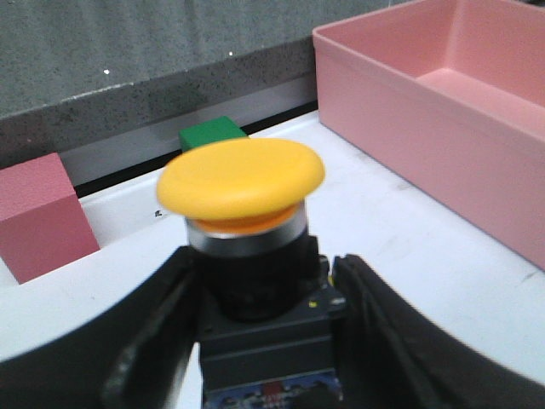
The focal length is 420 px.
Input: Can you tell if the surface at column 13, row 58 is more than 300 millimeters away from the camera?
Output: yes
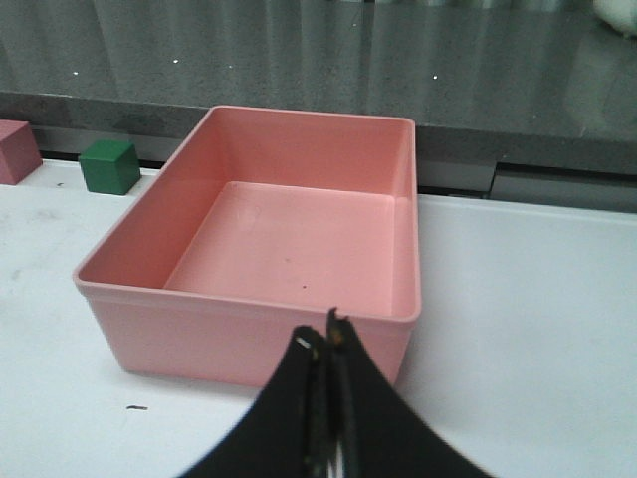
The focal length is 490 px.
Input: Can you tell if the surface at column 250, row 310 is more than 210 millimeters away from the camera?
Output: yes
